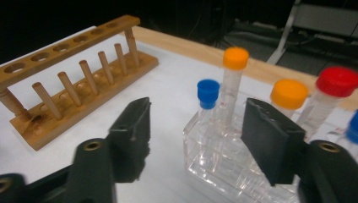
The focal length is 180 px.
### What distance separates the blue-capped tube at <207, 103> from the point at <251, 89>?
19.8 cm

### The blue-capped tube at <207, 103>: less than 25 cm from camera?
Yep

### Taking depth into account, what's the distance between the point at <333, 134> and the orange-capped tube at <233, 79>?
17.6 cm

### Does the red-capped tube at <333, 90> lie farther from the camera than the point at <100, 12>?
Nope

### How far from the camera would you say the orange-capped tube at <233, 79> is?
16.7 cm

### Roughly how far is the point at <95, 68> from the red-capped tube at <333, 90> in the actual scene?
37.4 cm

